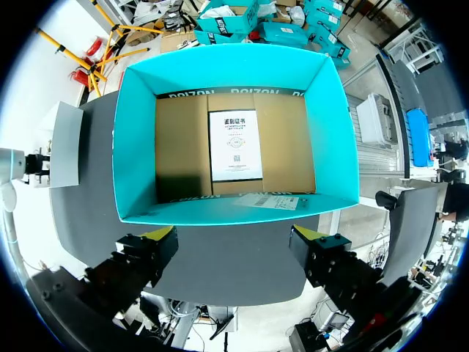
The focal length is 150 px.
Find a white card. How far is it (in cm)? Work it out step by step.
Location: (234, 145)
Endpoints: (231, 110), (237, 180)
Apparent size = sqrt((237 - 231)**2 + (180 - 110)**2) = 70 px
Physical size ~ 16.6 cm
Depth = focal length * physical size / apparent size = 150 * 16.6 / 70 = 35.6 cm
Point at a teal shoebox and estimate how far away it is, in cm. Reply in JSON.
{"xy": [138, 147], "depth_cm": 26.8}
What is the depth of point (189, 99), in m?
0.341
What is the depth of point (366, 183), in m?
1.030
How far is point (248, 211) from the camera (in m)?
0.226
